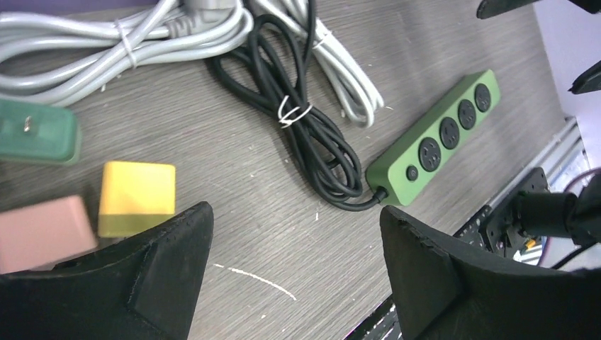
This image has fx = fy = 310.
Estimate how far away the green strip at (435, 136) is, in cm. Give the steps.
Real size ≈ 5.3 cm
Edge pixels: (419, 119), (452, 154)
Apparent size = √((452 - 419)² + (154 - 119)²) = 48 px
Distance from the camera = focal length · real size / apparent size = 310 · 5.3 / 48 = 34.2 cm
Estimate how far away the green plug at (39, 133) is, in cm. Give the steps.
Real size ≈ 2.8 cm
Edge pixels: (37, 162), (42, 105)
Apparent size = √((42 - 37)² + (162 - 105)²) = 57 px
Distance from the camera = focal length · real size / apparent size = 310 · 2.8 / 57 = 15.2 cm
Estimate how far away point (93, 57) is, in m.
0.180
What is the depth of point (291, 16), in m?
0.245
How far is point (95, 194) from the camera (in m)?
0.193
